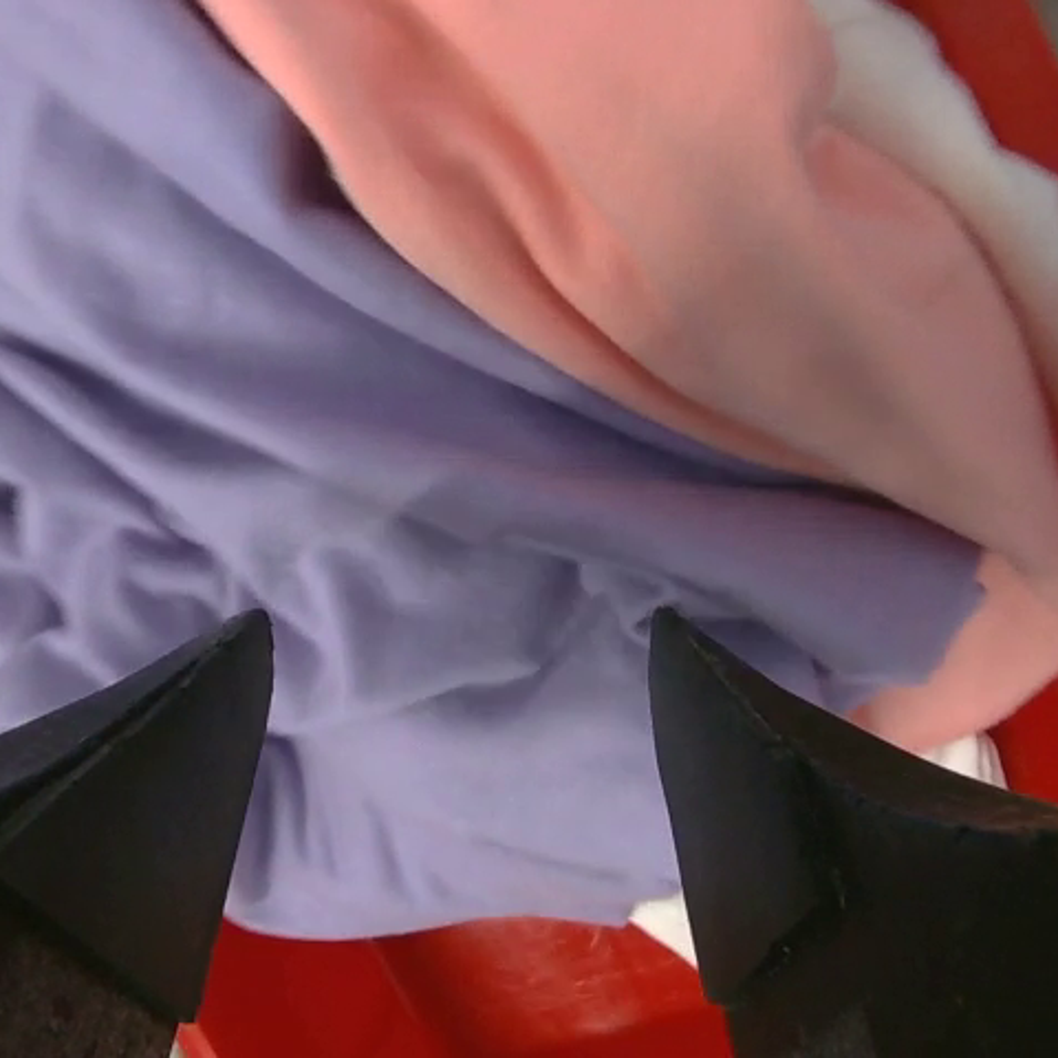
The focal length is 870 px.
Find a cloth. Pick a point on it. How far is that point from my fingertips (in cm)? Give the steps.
Where the fingertips would meet: pixel (456, 632), depth ≈ 14.9 cm
Cloth: pixel (673, 197), depth ≈ 12.8 cm
Forward = object depth − fingertip depth = 12.8 − 14.9 = -2.1 cm
Right of the fingertips ≈ 3.3 cm
Down from the fingertips ≈ -6.7 cm
Total distance = √(forward² + right² + down²) = √((-2.1)² + 3.3² + (-6.7)²) = 7.8 cm
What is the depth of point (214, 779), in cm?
11.7
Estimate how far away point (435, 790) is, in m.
0.184
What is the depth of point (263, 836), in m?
0.240
